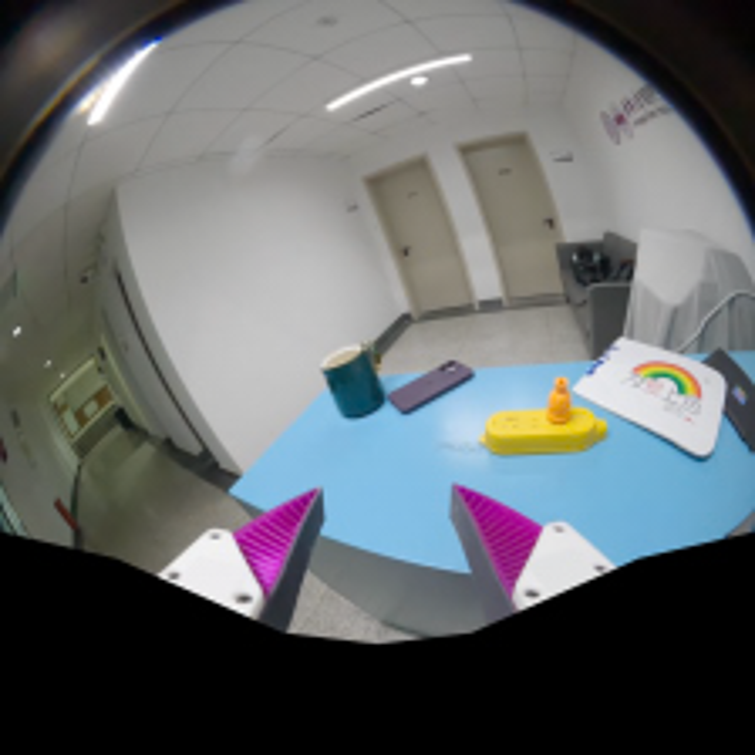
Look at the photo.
How much length does the dark teal cup have? Round it. -> close to 13 centimetres
Tell me how wide the dark teal cup is. Round it. -> About 9 centimetres.
I'd like to know which is nearer the camera: the light blue table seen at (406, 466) or the yellow toy boat. -> The yellow toy boat, by the look of it.
